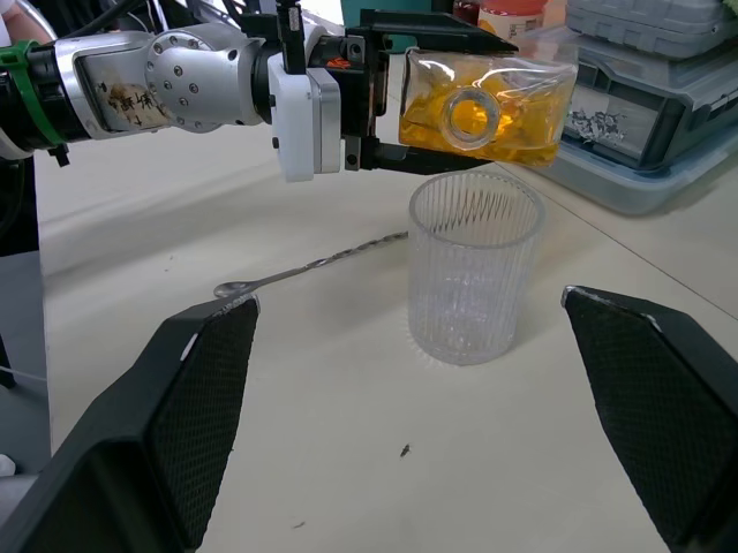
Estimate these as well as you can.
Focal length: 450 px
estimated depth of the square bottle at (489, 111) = 21.2 centimeters
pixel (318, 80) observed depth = 20.7 centimeters
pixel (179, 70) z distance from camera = 25.1 centimeters
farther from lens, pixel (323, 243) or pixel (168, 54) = pixel (323, 243)
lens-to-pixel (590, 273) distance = 32.1 centimeters
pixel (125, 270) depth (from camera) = 33.7 centimeters
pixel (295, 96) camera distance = 20.2 centimeters
